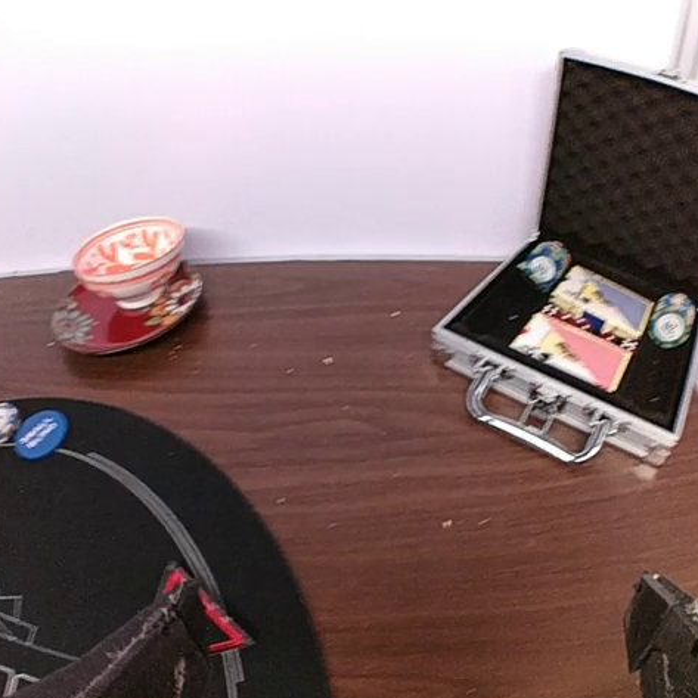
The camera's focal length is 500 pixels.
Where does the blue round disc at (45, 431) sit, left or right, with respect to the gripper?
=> Left.
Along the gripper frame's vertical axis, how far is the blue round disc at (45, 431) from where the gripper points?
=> 9.6 centimeters down.
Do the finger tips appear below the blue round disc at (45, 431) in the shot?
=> Yes.
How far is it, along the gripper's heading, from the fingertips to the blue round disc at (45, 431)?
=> 19.8 centimeters.
